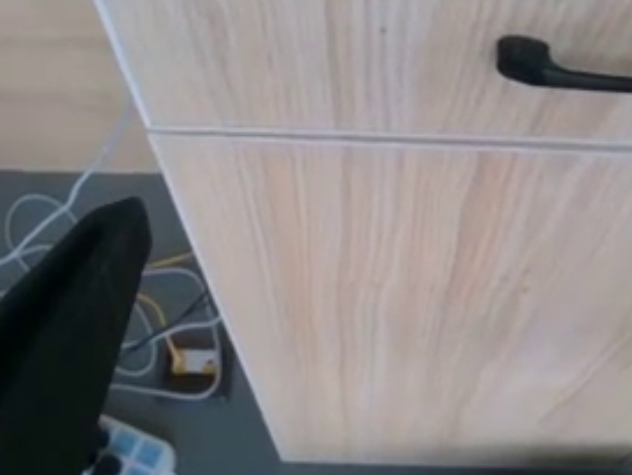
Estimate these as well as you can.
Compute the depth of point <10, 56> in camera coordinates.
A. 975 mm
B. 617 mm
A.
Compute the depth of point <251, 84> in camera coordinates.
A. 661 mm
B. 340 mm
B.
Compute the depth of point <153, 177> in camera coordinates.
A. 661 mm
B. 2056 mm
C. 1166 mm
C.
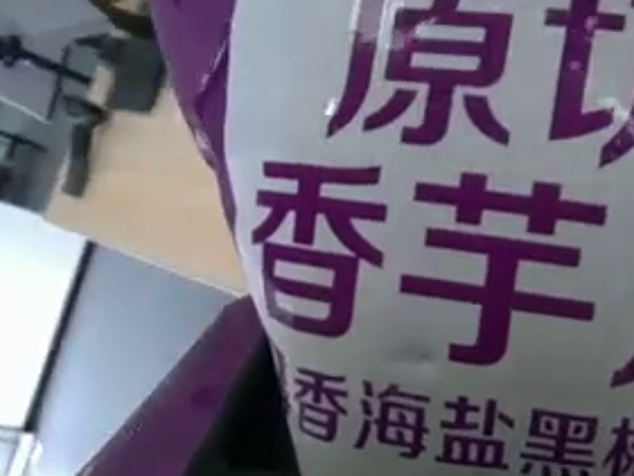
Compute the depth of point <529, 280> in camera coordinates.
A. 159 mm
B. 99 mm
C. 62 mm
C.
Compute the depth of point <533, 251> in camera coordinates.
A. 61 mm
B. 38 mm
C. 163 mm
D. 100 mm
A.
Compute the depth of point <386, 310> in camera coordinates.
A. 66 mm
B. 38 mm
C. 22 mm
A.
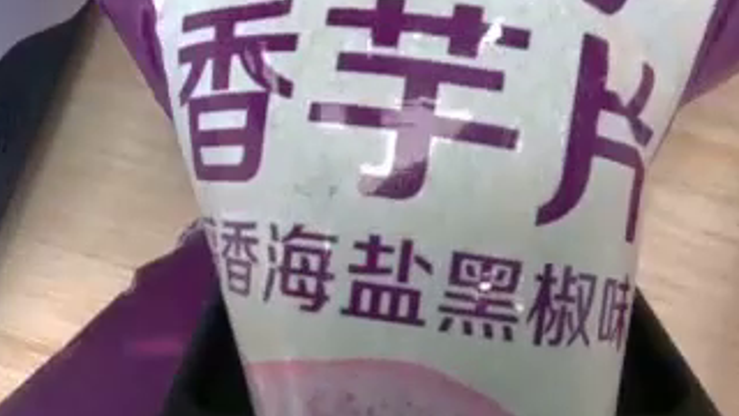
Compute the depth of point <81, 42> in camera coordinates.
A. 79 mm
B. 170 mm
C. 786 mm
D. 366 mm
B.
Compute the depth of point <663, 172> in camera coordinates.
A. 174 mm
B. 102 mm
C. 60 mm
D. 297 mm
A.
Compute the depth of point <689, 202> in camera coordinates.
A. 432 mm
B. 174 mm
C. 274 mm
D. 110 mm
B.
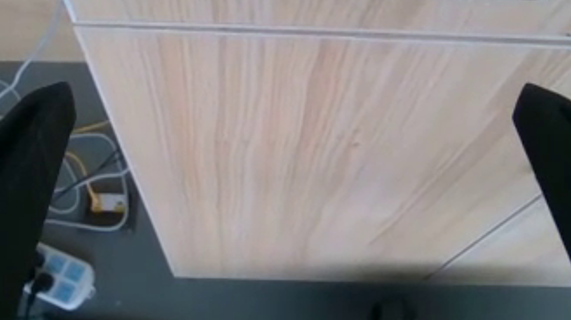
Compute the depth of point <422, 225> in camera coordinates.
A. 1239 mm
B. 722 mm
B.
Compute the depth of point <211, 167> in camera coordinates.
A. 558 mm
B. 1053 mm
A.
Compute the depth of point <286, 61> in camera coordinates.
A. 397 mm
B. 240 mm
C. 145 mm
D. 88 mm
A.
